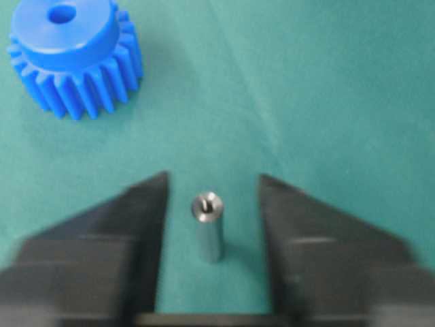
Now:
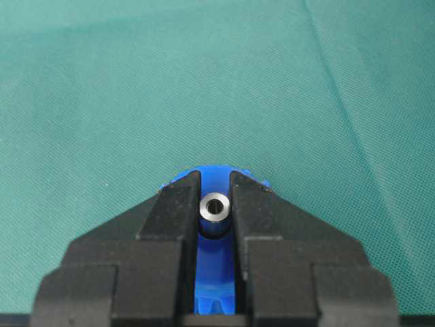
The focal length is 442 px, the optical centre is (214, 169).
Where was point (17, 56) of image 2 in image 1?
out of view
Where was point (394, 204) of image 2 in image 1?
[230, 28]
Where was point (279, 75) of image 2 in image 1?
out of view
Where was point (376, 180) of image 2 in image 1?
[217, 14]
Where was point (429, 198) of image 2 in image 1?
[258, 22]
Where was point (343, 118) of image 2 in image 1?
out of view
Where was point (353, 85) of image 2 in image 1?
out of view
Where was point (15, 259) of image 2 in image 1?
out of view
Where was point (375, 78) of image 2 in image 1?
out of view
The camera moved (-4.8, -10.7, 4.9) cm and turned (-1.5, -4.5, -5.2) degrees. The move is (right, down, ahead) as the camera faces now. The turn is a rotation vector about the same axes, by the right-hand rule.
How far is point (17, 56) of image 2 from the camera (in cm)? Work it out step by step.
Match in image 1: out of view, so can't triangulate
Depth ≈ 26.6 cm
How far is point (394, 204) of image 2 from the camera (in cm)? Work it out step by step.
Match in image 1: (230, 28)
Lens distortion: small
Corrected for the turn = (230, 28) rotated by (1.5, 4.5, 5.2) degrees = (279, 18)
Shift in y = 18 - 204 = -186 px
Pixels from centre = 18 - 169 = -151 px
Depth = (focal length · move down - pixels from centre · move ahead) / shift = (442 · (-10.7) - (-151) · 4.9) / (-186) = (-4729.4 - (-739.9)) / (-186) = -3989.5 / (-186) = 21.4 cm
